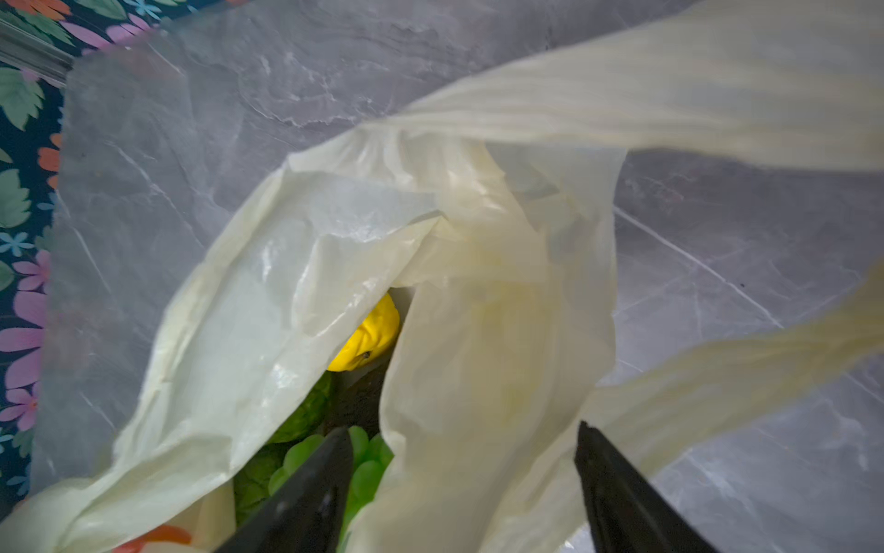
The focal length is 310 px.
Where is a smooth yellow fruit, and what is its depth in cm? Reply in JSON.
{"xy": [373, 338], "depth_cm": 22.2}
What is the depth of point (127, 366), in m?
0.36
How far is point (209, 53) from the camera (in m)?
0.36
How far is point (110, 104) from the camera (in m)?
0.41
